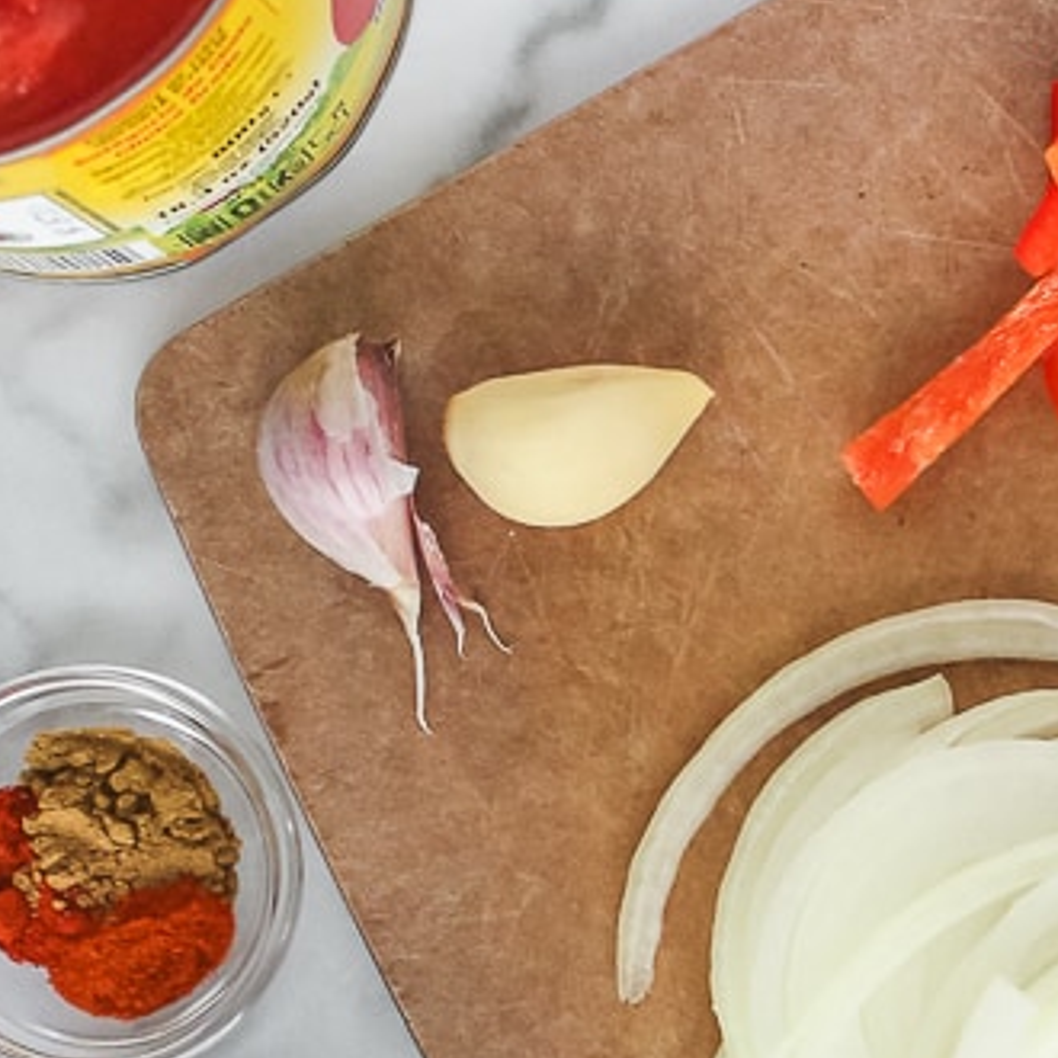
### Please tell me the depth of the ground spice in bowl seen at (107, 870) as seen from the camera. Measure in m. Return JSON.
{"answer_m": 0.525}

